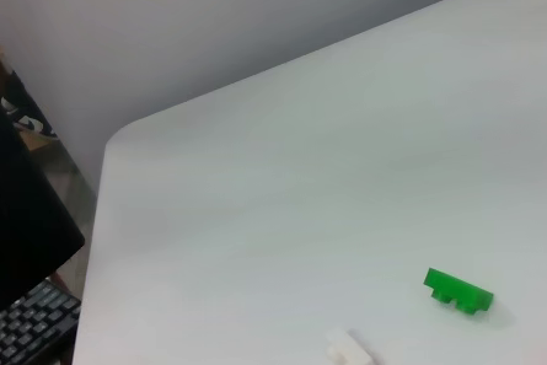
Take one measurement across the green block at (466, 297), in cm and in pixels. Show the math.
Real size ≈ 3.4 cm
Endpoints: (425, 280), (489, 307)
Size in pixels = √((489 - 425)² + (307 - 280)²) = 69 px
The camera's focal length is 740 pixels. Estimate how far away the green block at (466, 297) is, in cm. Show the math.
Distance from the camera = focal length × real size / size in pixels = 740 × 3.4 / 69 = 36.5 cm
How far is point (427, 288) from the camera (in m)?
0.40
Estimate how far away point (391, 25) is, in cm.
65.3
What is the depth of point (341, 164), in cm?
51.2
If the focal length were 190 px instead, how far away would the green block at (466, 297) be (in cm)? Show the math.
Distance from the camera = focal length × real size / size in pixels = 190 × 3.4 / 69 = 9.4 cm
